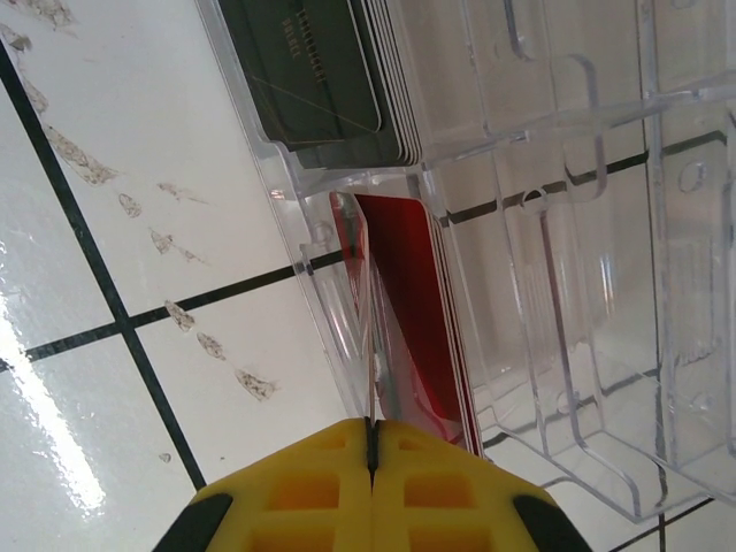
How far is it from the surface at (x=106, y=438) over to the surface at (x=545, y=354)? Tell me briefly.
Answer: About 0.165 m, straight-line.
which is nearer, the surface at (x=171, y=245) or the surface at (x=451, y=185)
Tell me briefly.
Answer: Looks like the surface at (x=171, y=245).
Distance of the surface at (x=639, y=401) from the lens? Tell me briefly.
Answer: Maybe 0.212 m.
Depth of the surface at (x=106, y=438) from the viewer? Tell me briefly.
Answer: 0.145 m or so.
If I'm looking through this camera, how far away is the surface at (x=317, y=197)? Tell me briefly.
Answer: Roughly 0.144 m.
